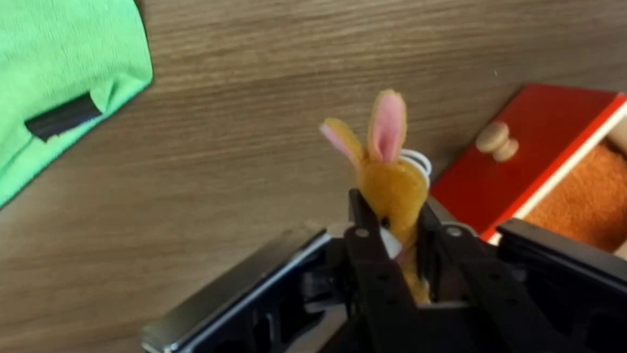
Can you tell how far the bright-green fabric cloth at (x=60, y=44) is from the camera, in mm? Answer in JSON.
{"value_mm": 269}
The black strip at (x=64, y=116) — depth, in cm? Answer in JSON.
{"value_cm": 28.1}
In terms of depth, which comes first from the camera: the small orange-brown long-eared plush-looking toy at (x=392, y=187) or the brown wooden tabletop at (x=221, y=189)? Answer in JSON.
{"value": "small orange-brown long-eared plush-looking toy"}
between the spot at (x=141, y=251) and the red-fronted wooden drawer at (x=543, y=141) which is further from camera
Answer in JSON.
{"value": "spot at (x=141, y=251)"}
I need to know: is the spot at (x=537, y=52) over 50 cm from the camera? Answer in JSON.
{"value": false}
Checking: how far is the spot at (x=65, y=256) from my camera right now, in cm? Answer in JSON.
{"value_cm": 32.7}
